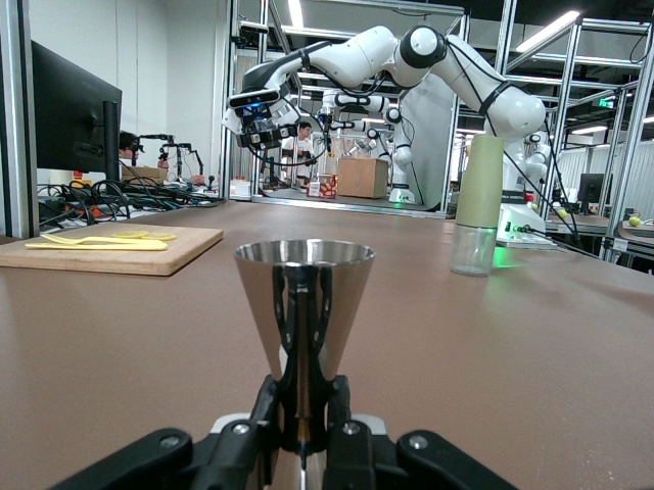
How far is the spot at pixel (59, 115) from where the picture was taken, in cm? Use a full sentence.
The estimated depth of the spot at pixel (59, 115) from the camera is 111.5 cm.
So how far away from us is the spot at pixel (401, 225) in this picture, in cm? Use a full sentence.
The spot at pixel (401, 225) is at a depth of 141.1 cm.
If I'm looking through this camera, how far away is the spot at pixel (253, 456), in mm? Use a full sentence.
From the viewpoint of this photo, the spot at pixel (253, 456) is 108 mm away.
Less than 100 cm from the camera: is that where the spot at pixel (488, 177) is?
Yes.
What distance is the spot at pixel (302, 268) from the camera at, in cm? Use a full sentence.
The camera sees the spot at pixel (302, 268) at a depth of 11.2 cm.
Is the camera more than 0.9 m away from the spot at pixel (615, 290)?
No.
